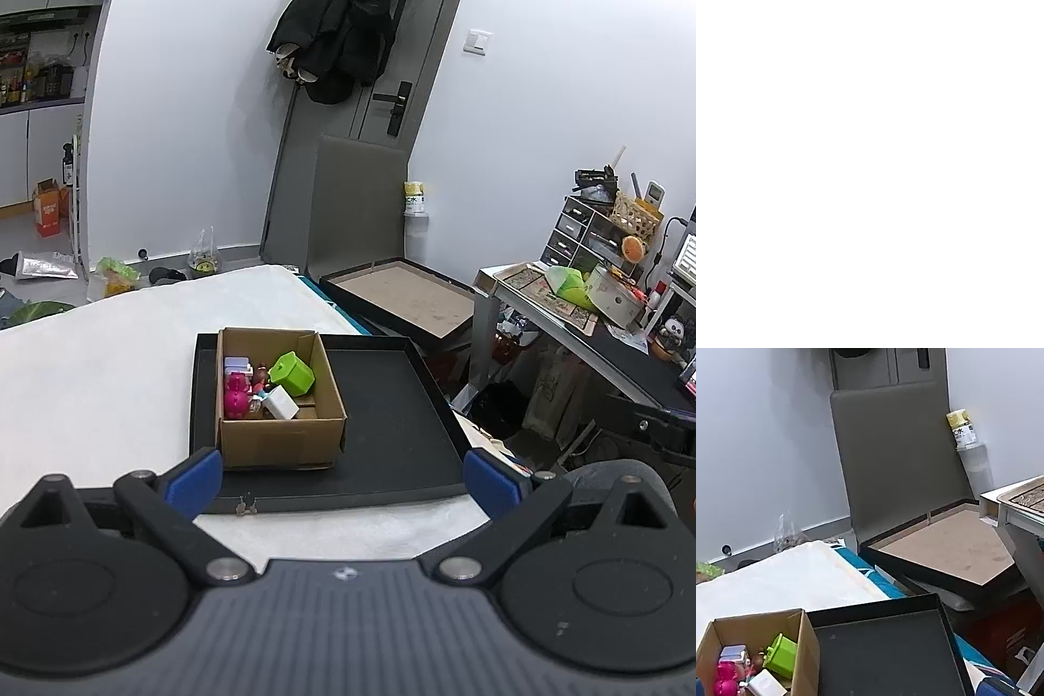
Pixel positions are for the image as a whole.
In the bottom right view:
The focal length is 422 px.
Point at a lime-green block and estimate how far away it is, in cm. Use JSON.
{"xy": [783, 655], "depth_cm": 61.5}
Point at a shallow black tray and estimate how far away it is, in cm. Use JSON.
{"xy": [895, 675], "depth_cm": 63.2}
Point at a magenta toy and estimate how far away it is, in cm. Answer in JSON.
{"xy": [726, 683], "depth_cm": 60.2}
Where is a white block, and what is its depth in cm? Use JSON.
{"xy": [769, 687], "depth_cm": 59.4}
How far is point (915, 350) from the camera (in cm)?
127.2
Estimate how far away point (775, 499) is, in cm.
199.8
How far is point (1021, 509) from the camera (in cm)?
53.6
